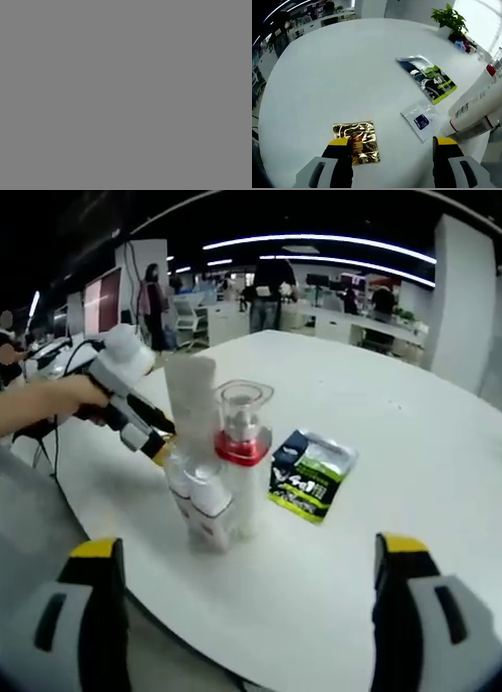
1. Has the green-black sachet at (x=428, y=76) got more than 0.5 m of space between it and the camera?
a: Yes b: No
b
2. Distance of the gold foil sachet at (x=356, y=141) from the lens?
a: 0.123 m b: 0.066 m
a
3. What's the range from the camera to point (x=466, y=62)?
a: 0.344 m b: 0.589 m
a
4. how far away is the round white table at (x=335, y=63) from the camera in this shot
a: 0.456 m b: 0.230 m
b
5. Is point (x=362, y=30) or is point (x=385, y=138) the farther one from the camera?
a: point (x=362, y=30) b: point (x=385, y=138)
a
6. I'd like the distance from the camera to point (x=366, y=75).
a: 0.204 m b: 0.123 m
a
